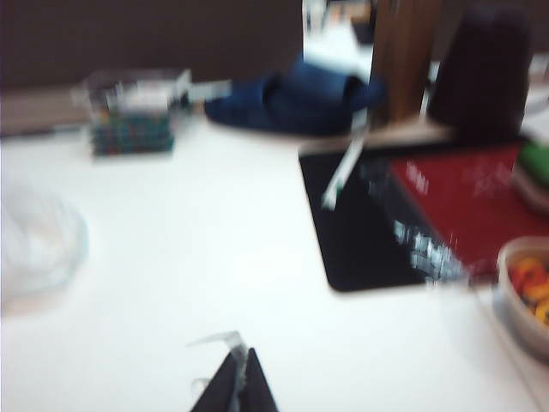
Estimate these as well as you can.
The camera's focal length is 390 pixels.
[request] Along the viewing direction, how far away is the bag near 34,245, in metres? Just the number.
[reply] 0.472
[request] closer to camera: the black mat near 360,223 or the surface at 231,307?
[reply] surface at 231,307
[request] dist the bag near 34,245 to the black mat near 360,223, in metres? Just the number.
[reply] 0.392
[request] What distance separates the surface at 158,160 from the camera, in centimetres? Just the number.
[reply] 60.5
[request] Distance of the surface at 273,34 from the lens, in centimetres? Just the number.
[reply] 73.0
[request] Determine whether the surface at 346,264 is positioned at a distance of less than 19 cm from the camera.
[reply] No
